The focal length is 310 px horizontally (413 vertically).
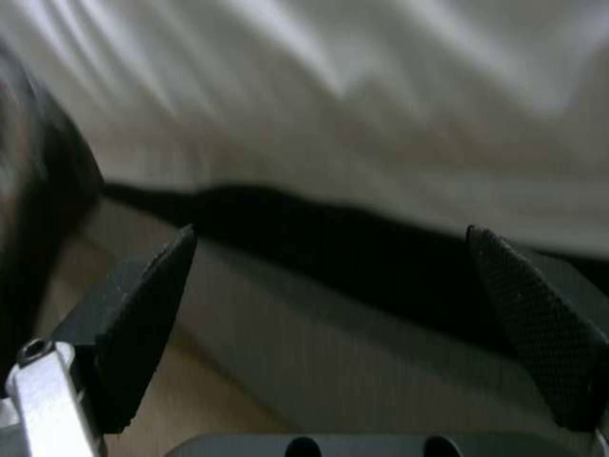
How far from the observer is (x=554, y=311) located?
0.080 meters

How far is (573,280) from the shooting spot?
0.083 meters

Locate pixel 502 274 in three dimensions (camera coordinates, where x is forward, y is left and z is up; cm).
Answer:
(9.9, -6.3, -1.1)

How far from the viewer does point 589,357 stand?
0.233 ft

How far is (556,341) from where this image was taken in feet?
0.260

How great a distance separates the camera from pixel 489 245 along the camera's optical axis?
0.346 ft

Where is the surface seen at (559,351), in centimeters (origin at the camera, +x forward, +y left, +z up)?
(7.9, -6.5, -2.4)

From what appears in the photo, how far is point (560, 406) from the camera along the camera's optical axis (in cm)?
7.8

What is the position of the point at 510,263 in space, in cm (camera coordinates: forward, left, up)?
(9.6, -6.3, -0.8)

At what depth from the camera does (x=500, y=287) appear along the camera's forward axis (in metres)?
0.100

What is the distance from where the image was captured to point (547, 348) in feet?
0.270
